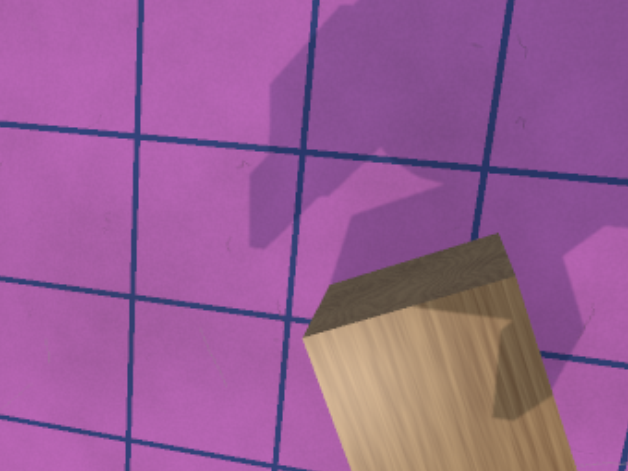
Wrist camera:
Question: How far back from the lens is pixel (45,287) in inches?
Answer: ~7.9 inches

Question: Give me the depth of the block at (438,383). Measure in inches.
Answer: ~5.8 inches

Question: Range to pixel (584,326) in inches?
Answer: ~7.2 inches

